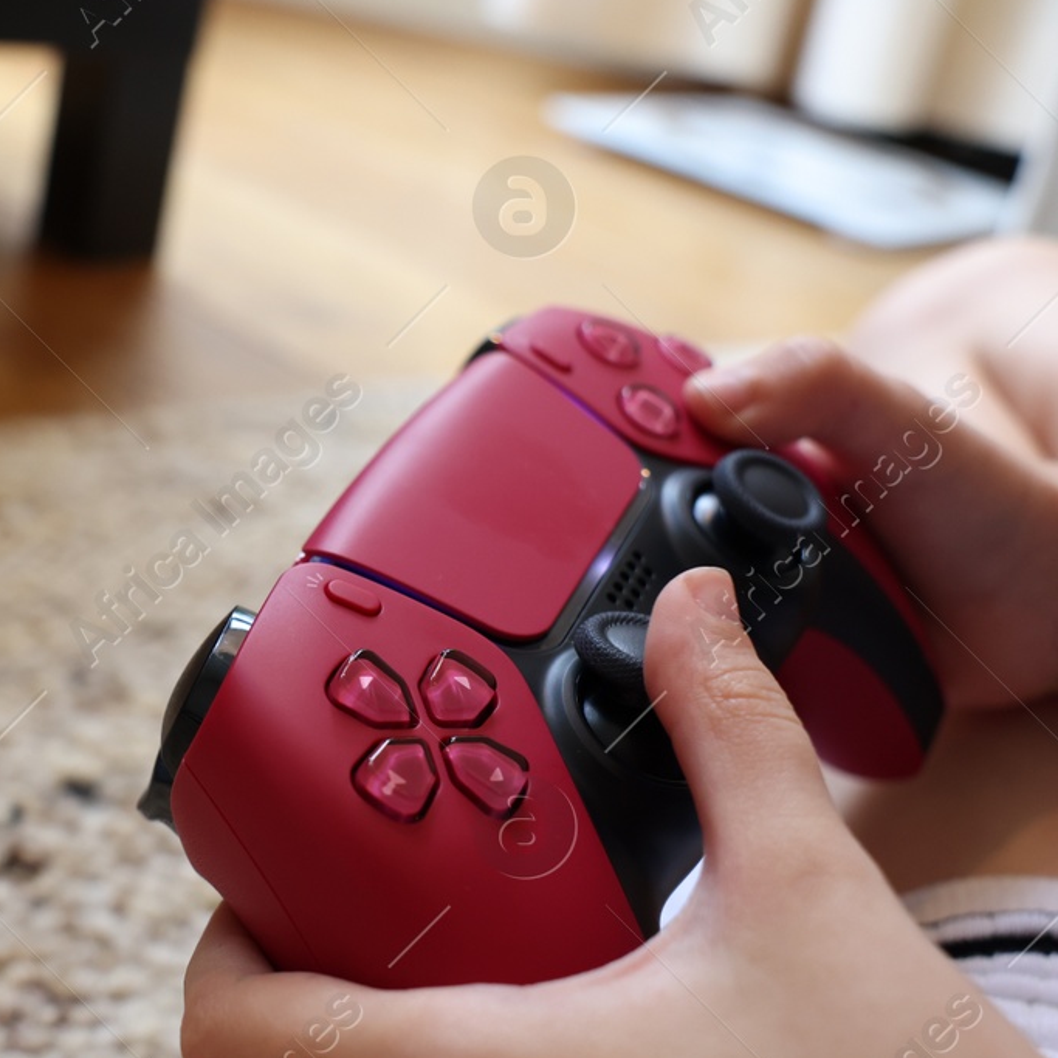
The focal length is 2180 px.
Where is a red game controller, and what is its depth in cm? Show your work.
Pixel: (519, 671)
Edges: (222, 886), (817, 448)
Apparent size = √((817 - 222)² + (886 - 448)²) = 739 px
True size ≈ 12.1 cm
Depth = focal length × true size / apparent size = 2180 × 12.1 / 739 = 35.7 cm
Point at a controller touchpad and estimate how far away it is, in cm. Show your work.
Pixel: (488, 501)
Edges: (315, 555), (628, 446)
Apparent size = √((628 - 315)² + (555 - 446)²) = 331 px
True size ≈ 5.9 cm
Depth = focal length × true size / apparent size = 2180 × 5.9 / 331 = 38.9 cm
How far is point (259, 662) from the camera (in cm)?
34.3
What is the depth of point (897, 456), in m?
0.450
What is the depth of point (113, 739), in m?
0.569
